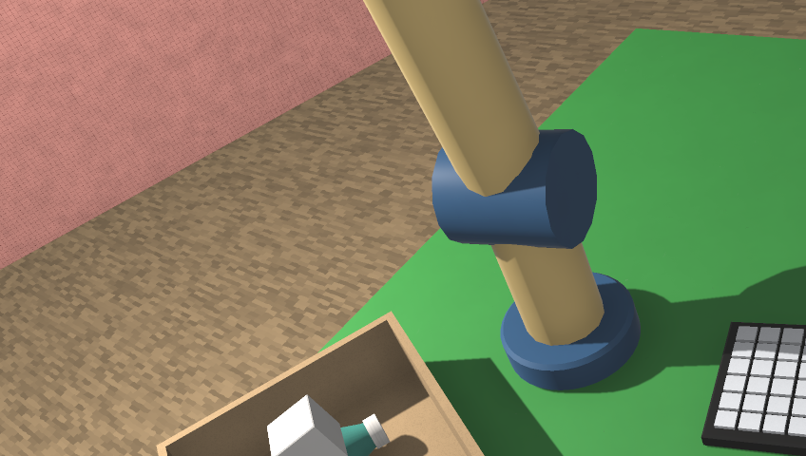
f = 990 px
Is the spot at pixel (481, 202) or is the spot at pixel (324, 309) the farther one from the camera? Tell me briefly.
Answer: It's the spot at pixel (324, 309).
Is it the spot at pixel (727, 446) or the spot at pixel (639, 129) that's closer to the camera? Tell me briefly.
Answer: The spot at pixel (727, 446) is nearer.
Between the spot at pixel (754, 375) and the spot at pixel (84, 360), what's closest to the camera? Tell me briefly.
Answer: Going with the spot at pixel (754, 375).
